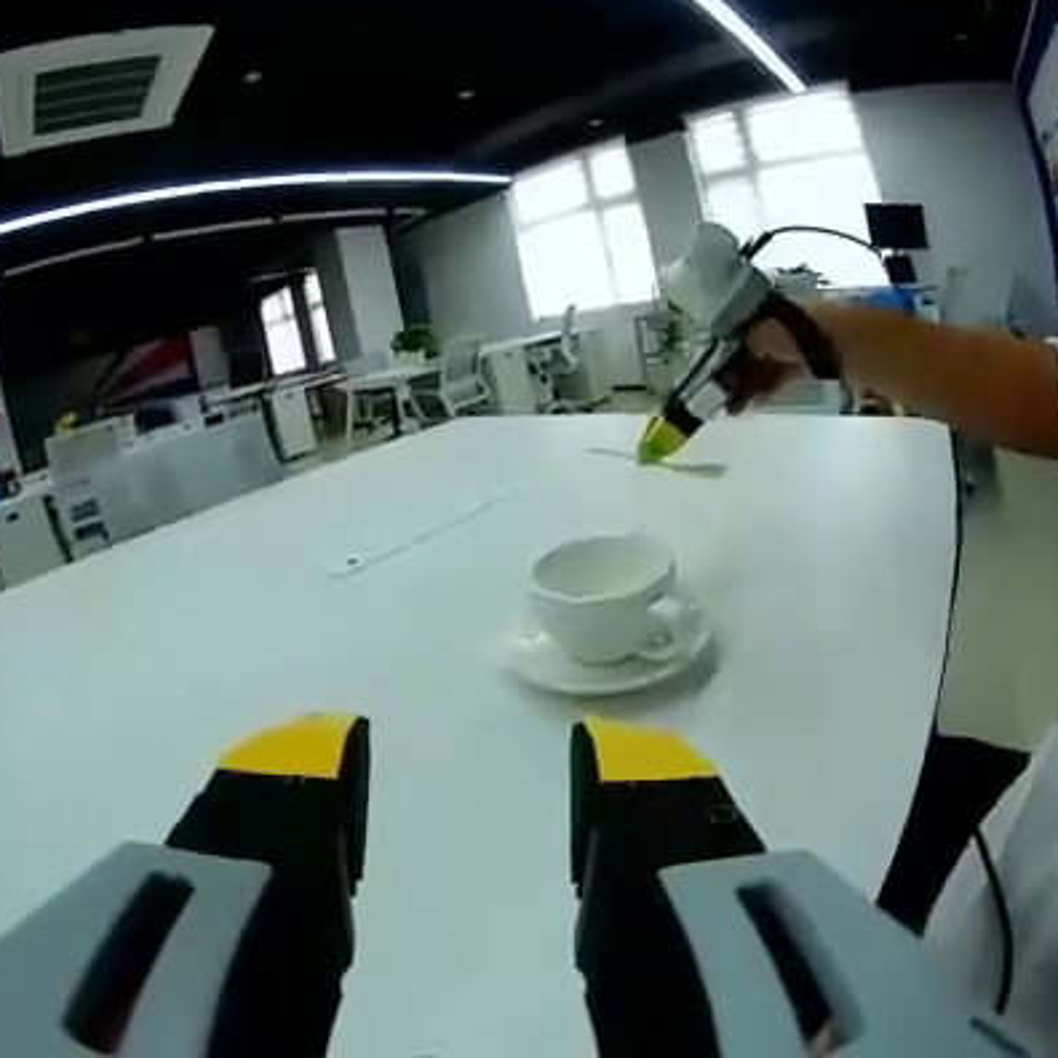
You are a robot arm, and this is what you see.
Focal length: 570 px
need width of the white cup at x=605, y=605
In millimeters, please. around 87 mm
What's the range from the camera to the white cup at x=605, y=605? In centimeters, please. around 31.9 cm
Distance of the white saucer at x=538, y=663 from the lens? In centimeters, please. around 37.3 cm
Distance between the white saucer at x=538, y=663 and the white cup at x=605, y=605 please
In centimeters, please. around 8.3 cm
